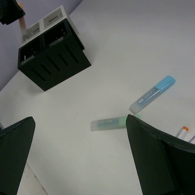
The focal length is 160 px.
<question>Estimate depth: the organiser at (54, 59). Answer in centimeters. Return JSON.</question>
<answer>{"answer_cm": 45.5}</answer>
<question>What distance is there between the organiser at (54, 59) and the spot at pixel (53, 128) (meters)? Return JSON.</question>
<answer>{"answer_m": 0.200}</answer>
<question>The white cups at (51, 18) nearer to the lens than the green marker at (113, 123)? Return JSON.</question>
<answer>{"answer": false}</answer>
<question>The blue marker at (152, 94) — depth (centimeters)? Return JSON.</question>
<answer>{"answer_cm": 36.8}</answer>
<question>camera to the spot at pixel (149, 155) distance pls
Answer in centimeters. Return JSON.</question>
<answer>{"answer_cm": 9.8}</answer>
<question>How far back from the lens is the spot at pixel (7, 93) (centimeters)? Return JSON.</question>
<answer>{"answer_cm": 64.0}</answer>
